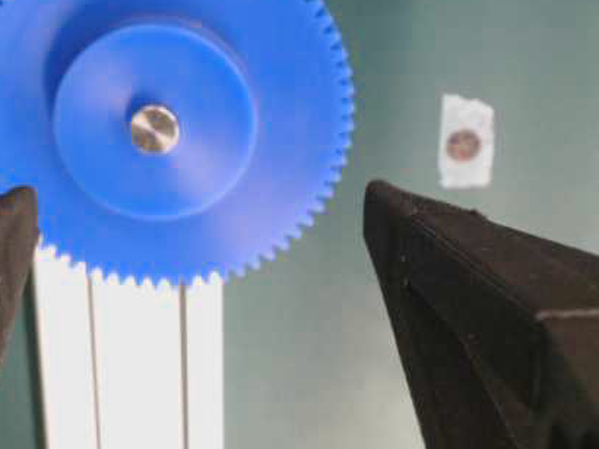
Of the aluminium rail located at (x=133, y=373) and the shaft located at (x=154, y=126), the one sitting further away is the aluminium rail.
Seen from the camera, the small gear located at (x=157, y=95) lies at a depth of 9.0 in.
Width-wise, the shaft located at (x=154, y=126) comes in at 0.5 in.
